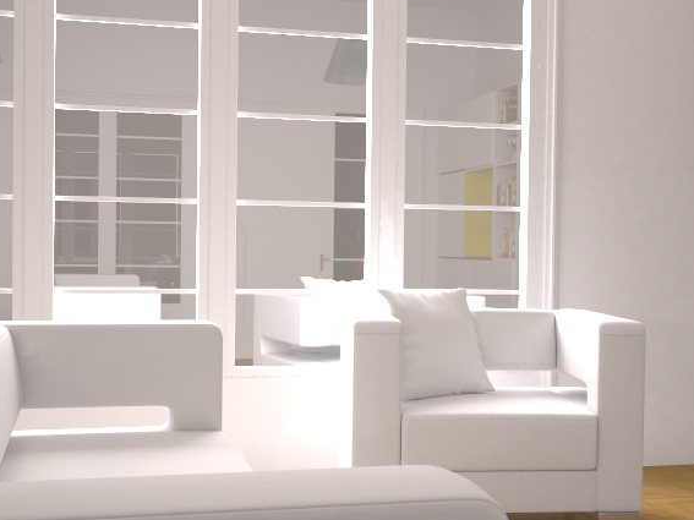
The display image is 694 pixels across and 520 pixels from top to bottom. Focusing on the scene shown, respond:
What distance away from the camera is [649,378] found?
5.48 m

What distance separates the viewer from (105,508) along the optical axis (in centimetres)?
104

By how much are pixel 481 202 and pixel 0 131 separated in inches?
88.5

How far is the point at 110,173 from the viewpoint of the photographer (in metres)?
4.89

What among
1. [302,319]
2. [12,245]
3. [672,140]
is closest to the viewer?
[12,245]

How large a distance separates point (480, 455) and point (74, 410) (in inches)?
75.0

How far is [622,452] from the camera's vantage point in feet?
13.1

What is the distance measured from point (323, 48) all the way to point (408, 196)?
80cm

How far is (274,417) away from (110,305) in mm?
906

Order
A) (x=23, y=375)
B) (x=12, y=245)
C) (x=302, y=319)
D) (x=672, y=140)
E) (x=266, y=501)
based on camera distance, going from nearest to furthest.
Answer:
(x=266, y=501)
(x=23, y=375)
(x=12, y=245)
(x=302, y=319)
(x=672, y=140)

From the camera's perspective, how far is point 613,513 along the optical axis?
13.1 feet

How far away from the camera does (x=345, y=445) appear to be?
423 centimetres

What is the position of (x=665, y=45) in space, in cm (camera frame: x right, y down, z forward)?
(161, -109, 547)

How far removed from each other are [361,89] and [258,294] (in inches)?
42.6

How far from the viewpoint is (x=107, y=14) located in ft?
16.0

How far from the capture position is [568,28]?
534cm

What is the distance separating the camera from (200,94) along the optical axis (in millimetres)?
4939

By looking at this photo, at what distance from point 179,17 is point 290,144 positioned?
76 centimetres

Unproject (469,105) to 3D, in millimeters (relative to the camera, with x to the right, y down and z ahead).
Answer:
(597, -751, 5280)

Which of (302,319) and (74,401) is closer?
(74,401)

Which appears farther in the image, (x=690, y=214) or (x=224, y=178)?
(x=690, y=214)

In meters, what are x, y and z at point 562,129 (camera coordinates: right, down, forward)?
(1.07, -0.65, 5.34)
